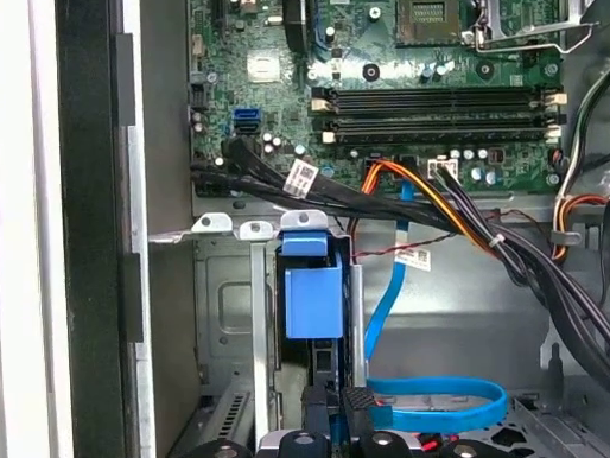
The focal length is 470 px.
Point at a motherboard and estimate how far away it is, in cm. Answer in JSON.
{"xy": [335, 56], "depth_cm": 31.1}
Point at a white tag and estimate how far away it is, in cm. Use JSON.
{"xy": [300, 179], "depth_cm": 24.3}
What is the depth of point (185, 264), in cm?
30.4
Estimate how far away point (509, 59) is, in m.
0.307
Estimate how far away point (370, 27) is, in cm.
31.0
